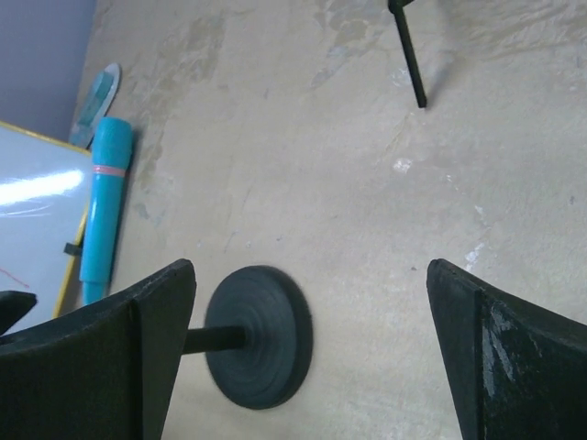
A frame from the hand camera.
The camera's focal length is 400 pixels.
Q1. How much distance separates the camera from pixel (490, 412)?
A1. 9.5 cm

Q2. What's nearer the camera in this picture, pixel (26, 384) or pixel (574, 194)?
A2. Pixel (26, 384)

Q3. depth of pixel (459, 309)
A3. 11.3 cm

Q4. Estimate how far from the lens pixel (82, 187) is.
A4. 52.0 cm

Q5. Depth order question: does pixel (272, 165) come after pixel (134, 145) going away from the camera? (Y/N)
A5. N

